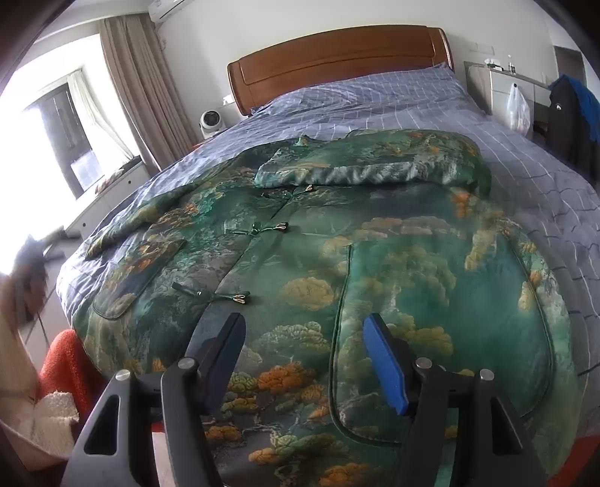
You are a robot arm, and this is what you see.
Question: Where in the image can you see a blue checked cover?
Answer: (450, 109)

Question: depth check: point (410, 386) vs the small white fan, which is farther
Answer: Of point (410, 386) and the small white fan, the one sitting further away is the small white fan.

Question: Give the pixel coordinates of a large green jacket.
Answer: (338, 262)

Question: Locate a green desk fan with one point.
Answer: There isn't a green desk fan in this view.

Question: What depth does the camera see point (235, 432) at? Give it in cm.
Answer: The camera is separated from point (235, 432) by 10.7 centimetres.

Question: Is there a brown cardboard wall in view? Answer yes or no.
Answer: No

